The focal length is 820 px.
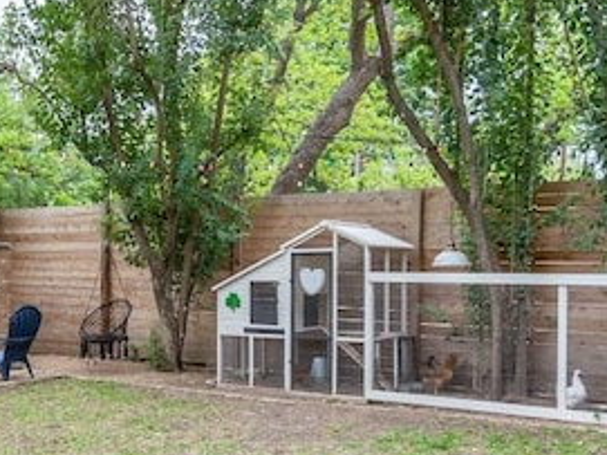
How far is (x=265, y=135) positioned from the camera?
9.61m

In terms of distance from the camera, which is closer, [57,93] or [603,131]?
[603,131]

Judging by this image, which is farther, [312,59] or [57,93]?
[312,59]

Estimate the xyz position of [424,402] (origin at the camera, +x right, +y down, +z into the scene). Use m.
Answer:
(1.01, 1.51, 7.31)

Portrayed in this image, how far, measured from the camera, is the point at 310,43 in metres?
16.4

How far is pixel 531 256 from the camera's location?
7994 mm

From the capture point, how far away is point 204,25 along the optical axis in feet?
27.6

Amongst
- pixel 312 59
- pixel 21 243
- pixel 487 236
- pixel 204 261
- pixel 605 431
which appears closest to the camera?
pixel 605 431

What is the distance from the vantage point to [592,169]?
7645 mm

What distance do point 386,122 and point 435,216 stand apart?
8.13 metres

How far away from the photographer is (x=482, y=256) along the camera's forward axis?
7.69 metres

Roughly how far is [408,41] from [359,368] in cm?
314

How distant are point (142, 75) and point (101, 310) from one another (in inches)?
125

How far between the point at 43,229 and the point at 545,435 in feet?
23.2

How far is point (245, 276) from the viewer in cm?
812

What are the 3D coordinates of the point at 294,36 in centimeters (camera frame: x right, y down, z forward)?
(-18, -285, 1282)

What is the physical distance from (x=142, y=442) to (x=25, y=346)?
116 inches

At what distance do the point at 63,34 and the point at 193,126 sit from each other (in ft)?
5.68

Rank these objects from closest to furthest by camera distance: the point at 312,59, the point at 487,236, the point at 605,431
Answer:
the point at 605,431, the point at 487,236, the point at 312,59

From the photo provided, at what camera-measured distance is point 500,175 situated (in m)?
8.00

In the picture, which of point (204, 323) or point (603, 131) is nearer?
point (603, 131)

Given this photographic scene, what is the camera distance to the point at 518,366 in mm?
7414

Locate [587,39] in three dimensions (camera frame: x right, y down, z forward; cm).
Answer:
(226, -152, 744)
